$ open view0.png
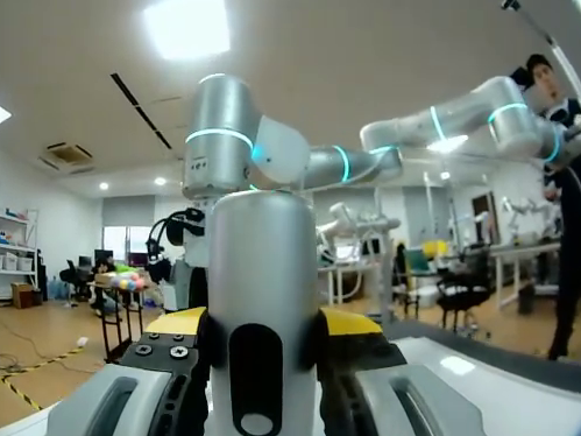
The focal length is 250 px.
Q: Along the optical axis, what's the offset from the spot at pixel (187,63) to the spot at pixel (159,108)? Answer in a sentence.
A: The gap is 0.54 metres.
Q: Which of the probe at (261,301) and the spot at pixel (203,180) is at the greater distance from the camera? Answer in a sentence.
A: The spot at pixel (203,180) is deeper.
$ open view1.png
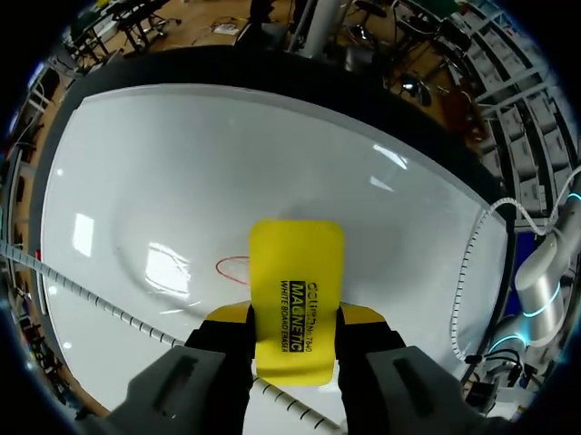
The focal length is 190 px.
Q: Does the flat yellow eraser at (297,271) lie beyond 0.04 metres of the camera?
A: yep
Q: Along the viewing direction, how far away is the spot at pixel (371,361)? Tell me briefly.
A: 0.05 metres from the camera.
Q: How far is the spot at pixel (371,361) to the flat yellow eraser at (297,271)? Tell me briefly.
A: Around 0.05 metres.
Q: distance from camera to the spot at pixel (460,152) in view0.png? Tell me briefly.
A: Approximately 3.79 metres.
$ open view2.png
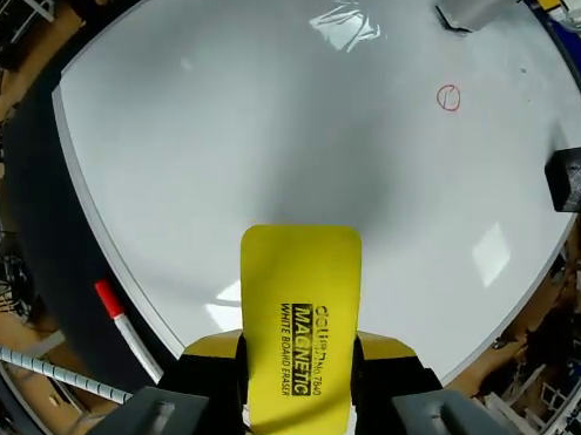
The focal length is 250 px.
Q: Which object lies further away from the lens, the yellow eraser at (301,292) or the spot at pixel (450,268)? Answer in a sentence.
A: It would be the spot at pixel (450,268).
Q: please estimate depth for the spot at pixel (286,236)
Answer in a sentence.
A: The depth is 0.09 metres.
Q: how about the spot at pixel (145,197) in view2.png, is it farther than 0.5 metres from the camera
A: nope
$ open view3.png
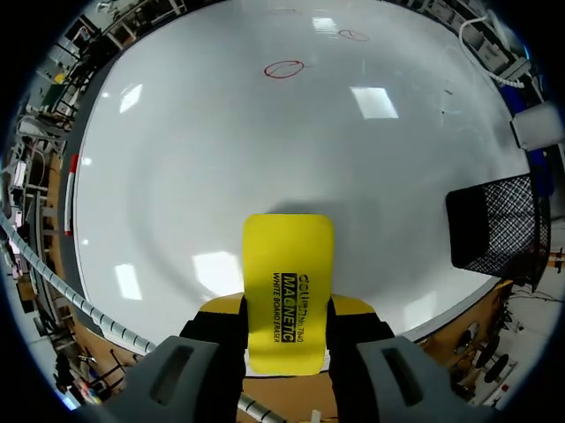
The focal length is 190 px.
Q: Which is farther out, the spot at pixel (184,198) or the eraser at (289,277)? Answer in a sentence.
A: The spot at pixel (184,198) is more distant.
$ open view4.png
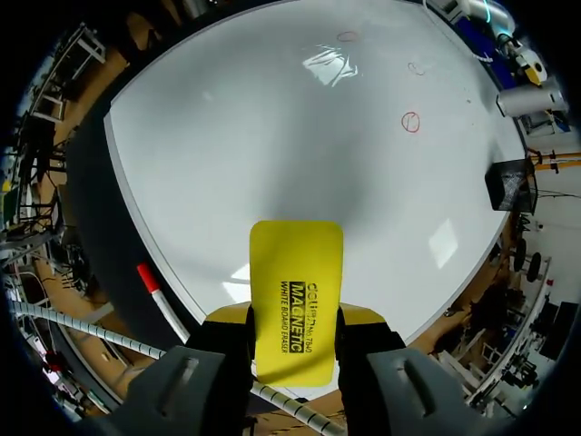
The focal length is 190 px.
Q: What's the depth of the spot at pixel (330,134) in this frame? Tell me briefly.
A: Maybe 0.18 metres.
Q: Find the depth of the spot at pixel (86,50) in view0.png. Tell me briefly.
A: Around 1.19 metres.
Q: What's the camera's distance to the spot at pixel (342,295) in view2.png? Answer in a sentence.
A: Its depth is about 0.09 metres.
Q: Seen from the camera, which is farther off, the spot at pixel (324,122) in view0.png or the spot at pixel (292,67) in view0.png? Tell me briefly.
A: The spot at pixel (324,122) in view0.png, by depth.
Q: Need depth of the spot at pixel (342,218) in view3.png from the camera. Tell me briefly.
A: Close to 0.12 metres.
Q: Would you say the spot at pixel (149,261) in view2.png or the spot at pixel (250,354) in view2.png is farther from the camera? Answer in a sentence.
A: I'd go with the spot at pixel (149,261) in view2.png.
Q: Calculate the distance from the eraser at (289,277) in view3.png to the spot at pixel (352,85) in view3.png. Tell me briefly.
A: Roughly 0.16 metres.
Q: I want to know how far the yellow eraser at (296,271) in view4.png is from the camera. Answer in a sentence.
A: That's 0.09 metres.
